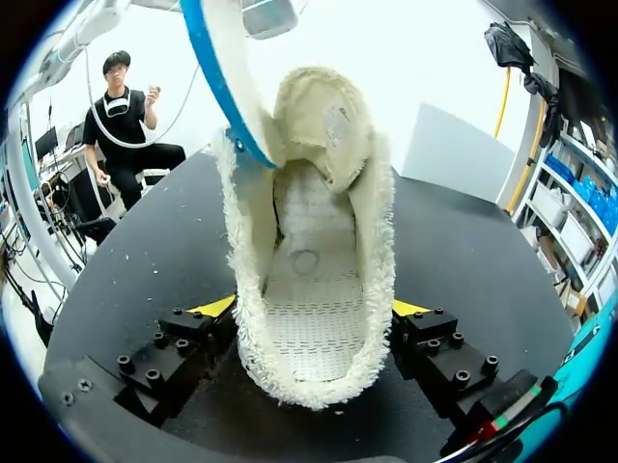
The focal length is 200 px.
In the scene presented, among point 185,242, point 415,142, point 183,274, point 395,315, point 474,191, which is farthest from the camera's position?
point 474,191

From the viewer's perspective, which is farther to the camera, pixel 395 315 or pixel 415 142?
pixel 415 142

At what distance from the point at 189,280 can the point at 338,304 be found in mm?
106

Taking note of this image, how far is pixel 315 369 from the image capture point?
0.09 m

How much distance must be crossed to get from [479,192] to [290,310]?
456mm

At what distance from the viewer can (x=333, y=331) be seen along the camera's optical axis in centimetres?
10.3

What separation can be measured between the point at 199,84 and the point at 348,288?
5.787ft

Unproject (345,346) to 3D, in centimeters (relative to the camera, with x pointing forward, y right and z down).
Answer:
(9.6, 1.9, 6.3)

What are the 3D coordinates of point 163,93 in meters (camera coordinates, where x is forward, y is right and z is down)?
(1.067, -1.207, -1.126)

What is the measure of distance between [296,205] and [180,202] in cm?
14.8

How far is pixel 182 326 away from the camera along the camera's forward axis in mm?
60

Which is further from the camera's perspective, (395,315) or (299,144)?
(299,144)

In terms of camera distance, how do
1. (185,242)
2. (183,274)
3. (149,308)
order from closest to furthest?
(149,308) → (183,274) → (185,242)

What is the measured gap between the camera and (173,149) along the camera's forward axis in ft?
3.36

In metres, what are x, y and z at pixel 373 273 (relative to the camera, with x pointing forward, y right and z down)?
(0.086, 0.028, 0.020)

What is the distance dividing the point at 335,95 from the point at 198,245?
6.18 inches

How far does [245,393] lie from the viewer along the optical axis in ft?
0.25

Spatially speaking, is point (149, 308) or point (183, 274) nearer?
point (149, 308)

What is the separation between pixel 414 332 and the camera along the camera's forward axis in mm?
64

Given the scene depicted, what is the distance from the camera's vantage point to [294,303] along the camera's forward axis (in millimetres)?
116

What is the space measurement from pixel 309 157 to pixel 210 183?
0.520 ft

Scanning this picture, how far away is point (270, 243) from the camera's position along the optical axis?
0.457ft

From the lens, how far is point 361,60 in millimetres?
791
